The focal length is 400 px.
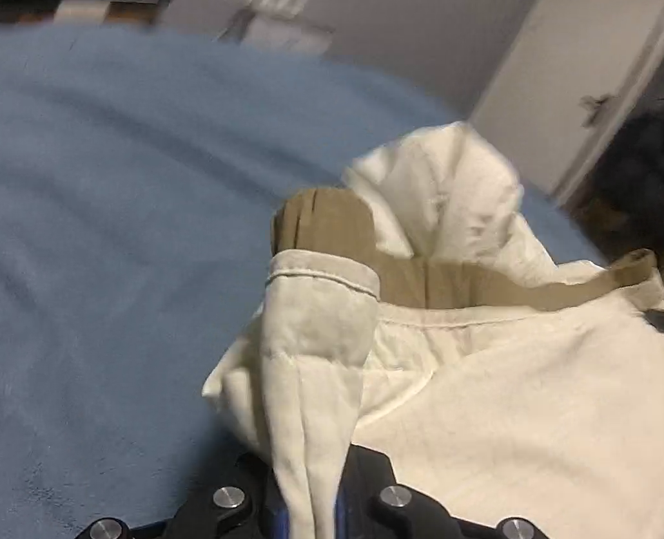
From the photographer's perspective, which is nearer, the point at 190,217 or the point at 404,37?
the point at 190,217

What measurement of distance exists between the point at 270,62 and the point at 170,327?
715 mm

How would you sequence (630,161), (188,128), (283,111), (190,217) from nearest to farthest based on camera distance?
(190,217) → (188,128) → (283,111) → (630,161)

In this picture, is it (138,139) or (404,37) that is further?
(404,37)

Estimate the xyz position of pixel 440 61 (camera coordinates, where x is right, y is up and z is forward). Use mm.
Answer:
(656, 1269, 2106)

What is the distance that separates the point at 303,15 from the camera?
1549 mm

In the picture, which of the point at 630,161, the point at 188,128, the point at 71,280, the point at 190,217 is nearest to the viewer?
the point at 71,280

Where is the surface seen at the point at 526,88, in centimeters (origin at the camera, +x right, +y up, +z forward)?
(124.7, 120.3, 216.1)

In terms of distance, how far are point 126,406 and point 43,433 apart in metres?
0.054

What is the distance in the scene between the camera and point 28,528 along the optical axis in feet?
0.417

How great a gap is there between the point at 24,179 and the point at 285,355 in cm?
35.4

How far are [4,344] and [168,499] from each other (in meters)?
0.151

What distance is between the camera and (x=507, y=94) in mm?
2294

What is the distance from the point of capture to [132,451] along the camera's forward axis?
0.172 metres

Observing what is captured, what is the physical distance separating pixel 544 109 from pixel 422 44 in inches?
32.81

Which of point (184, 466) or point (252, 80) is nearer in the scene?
point (184, 466)

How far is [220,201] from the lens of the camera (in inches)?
14.33

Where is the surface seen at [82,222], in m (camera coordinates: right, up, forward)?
(-0.205, 0.046, 0.284)

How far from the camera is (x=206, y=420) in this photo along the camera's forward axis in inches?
8.01

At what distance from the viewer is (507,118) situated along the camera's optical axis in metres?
2.315

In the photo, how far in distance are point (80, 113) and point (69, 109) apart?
0.020 m

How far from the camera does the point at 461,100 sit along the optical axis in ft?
7.980

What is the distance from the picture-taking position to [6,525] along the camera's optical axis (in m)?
0.122
